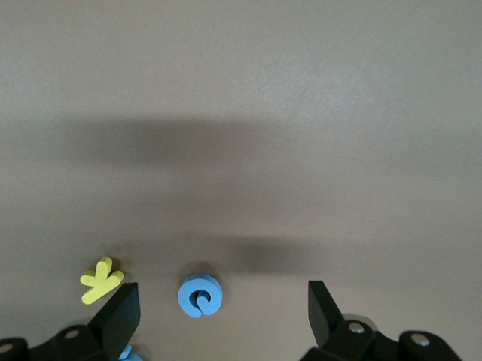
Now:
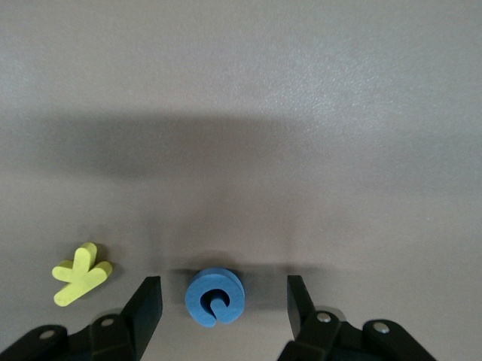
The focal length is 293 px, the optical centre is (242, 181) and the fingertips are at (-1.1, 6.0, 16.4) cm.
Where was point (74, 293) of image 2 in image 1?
[97, 294]
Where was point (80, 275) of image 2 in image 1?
[101, 281]
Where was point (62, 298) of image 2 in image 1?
[88, 298]
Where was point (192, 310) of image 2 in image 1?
[183, 306]
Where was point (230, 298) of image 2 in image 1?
[211, 296]
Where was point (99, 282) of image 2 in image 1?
[114, 285]
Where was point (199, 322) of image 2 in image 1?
[189, 314]
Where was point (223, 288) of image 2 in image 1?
[206, 288]
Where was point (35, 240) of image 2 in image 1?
[67, 256]
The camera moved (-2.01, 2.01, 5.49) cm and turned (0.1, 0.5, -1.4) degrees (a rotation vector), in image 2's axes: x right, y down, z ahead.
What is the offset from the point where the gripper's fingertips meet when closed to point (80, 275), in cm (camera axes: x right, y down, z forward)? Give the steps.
In image 1: (101, 281)
Lens distortion: small
Without the rotation = (101, 281) rotated by (-0.1, -0.5, 1.4) degrees = (95, 278)
Disparity in x = 95 − 80 = 15 px
Pixels from centre = 95 − 242 = -147 px
Depth = (focal length × move right − pixels from centre × move ahead) / disparity = (293 × (-2.01) − (-147) × 5.49) / 15 = (-588.93 − (-807.03)) / 15 = 218.1 / 15 = 14.5 cm
Right of the camera = (x − centre x) × depth / focal length = (80 − 242) × 14.5 / 293 = -8.0 cm
Down from the camera = (y − centre y) × depth / focal length = (275 − 181) × 14.5 / 293 = 4.7 cm
From the fingertips = (right, down, depth) − fingertips = (-8.0, 4.7, 14.5) − (-1.1, 6.0, 16.4) = (-6.9, -1.3, -1.9) cm
Would the fingertips close on that exact spot? no
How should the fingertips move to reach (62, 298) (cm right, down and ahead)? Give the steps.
In image 1: (88, 298)
Lens distortion: small
Without the rotation = (88, 298) rotated by (-0.1, -0.5, 1.4) degrees = (82, 295)
Disparity in x = 82 − 62 = 20 px
Pixels from centre = 82 − 242 = -160 px
Depth = (focal length × move right − pixels from centre × move ahead) / disparity = (293 × (-2.01) − (-160) × 5.49) / 20 = (-588.93 − (-878.4)) / 20 = 289.47 / 20 = 14.5 cm
Right of the camera ≈ -9.1 cm
Down from the camera ≈ 5.9 cm
From the fingertips = (right, down, depth) − fingertips = (-9.1, 5.9, 14.5) − (-1.1, 6.0, 16.4) = (-8.0, -0.1, -1.9) cm
Would the fingertips close on that exact spot? no
